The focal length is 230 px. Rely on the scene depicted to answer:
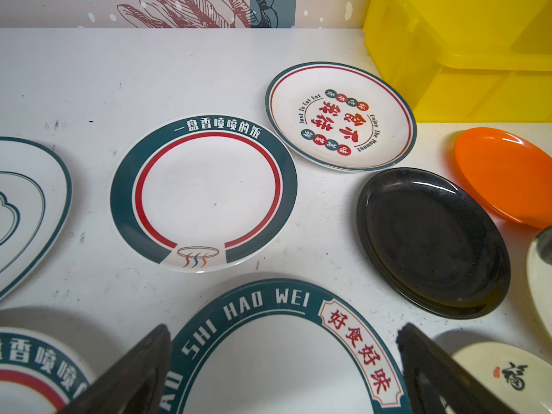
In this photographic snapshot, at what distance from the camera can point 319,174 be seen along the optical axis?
0.900 ft

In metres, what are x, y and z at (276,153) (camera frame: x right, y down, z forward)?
(0.001, -0.057, 0.265)

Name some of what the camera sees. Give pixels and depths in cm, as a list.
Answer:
- green-rimmed plate (264, 301): 19.0 cm

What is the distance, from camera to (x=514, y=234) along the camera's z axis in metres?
0.26

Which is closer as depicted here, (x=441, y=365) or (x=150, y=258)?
(x=441, y=365)

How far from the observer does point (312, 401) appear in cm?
16.9

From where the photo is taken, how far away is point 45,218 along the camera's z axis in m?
0.21

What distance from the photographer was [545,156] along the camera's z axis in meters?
0.30

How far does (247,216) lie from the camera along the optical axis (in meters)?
0.23

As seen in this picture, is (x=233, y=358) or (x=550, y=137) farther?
(x=550, y=137)

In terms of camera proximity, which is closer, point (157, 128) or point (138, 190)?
point (138, 190)

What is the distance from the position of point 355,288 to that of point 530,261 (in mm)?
171

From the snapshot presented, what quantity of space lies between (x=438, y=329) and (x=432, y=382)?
0.16 meters

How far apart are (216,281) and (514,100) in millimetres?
457

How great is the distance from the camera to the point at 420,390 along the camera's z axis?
8.1 cm

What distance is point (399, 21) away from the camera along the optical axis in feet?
1.02

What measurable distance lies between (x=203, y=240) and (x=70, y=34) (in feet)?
1.34

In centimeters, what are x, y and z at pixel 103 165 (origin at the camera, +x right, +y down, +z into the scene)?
(-18.4, -4.2, 25.4)
